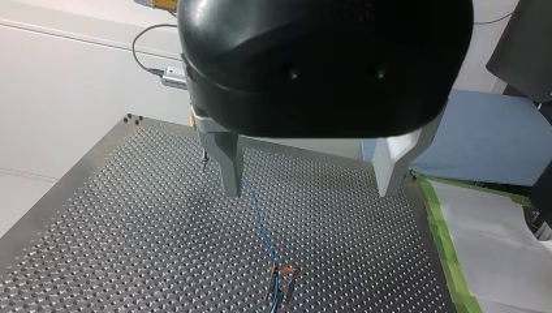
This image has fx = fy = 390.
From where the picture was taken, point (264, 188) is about 91.6 cm away.
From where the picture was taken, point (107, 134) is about 98.5 cm away.
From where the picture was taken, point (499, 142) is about 125.8 cm away.
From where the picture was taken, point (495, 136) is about 128.0 cm away.
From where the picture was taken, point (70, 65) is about 153.1 cm away.
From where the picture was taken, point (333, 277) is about 71.6 cm away.
